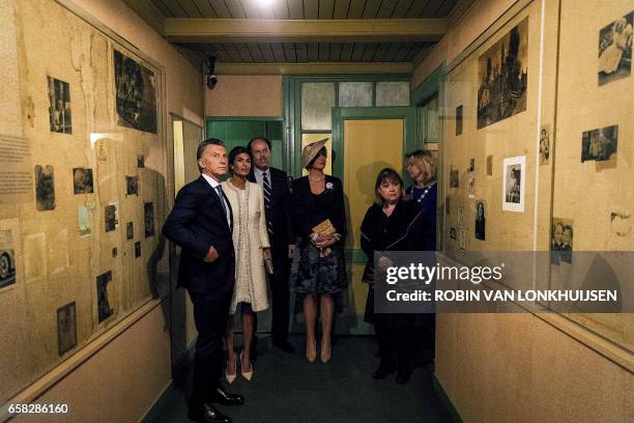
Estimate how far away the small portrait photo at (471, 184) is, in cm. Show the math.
Edge pixels: (471, 171), (470, 198)
Physical size ≈ 14.5 cm
Apparent size = √((471 − 470)² + (198 − 171)²) = 27 px
Focal length ≈ 420 px
Distance from the camera = focal length × physical size / apparent size = 420 × 14.5 / 27 = 225.6 cm
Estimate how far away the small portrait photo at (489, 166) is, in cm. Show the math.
Edge pixels: (489, 155), (488, 175)
Physical size ≈ 9.9 cm
Apparent size = √((489 − 488)² + (175 − 155)²) = 20 px
Distance from the camera = focal length × physical size / apparent size = 420 × 9.9 / 20 = 207.9 cm
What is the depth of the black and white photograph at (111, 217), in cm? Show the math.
Edge pixels: (110, 204), (111, 231)
Physical size ≈ 13.4 cm
Apparent size = √((111 − 110)² + (231 − 204)²) = 27 px
Distance from the camera = focal length × physical size / apparent size = 420 × 13.4 / 27 = 208.4 cm
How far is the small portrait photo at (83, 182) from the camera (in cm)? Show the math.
Edge pixels: (83, 167), (83, 194)
Physical size ≈ 11.2 cm
Apparent size = 194 − 167 = 27 px
Distance from the camera = focal length × physical size / apparent size = 420 × 11.2 / 27 = 174.2 cm
